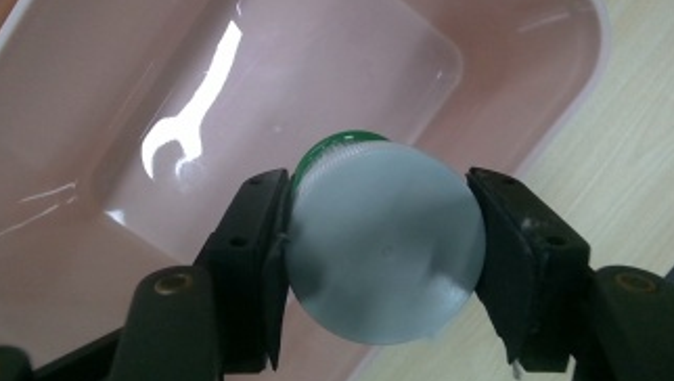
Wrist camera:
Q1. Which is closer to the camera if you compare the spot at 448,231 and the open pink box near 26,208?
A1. the spot at 448,231

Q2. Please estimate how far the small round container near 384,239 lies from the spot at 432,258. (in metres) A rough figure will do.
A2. 0.01 metres

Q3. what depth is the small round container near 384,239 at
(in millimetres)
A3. 89 millimetres

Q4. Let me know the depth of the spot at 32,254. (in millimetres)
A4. 209 millimetres

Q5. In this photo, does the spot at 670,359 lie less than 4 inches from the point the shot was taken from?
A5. yes

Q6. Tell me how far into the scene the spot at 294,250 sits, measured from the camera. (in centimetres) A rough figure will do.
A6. 9 centimetres

